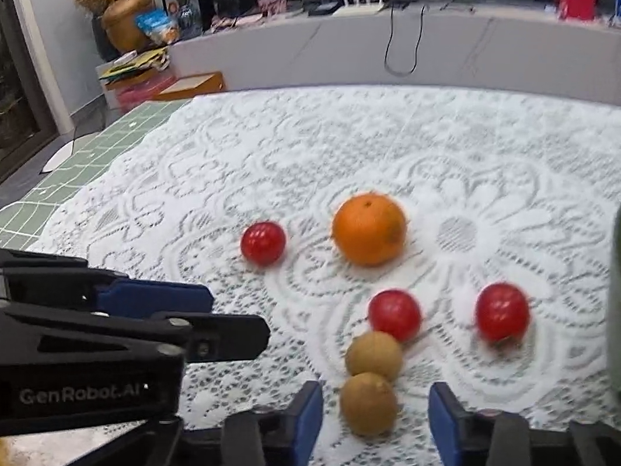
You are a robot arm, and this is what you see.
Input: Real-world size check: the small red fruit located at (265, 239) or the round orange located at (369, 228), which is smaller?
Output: The small red fruit
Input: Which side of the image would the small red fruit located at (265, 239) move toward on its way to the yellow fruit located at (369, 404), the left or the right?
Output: Right
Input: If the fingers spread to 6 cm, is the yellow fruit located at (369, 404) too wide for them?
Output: No
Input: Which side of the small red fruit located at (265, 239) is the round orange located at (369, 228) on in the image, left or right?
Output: Right
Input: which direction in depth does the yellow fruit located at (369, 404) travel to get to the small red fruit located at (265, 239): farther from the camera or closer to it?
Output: Farther
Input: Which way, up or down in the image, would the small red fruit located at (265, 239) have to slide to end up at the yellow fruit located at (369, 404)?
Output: Down
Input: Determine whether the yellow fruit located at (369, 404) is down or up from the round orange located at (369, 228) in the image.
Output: Down
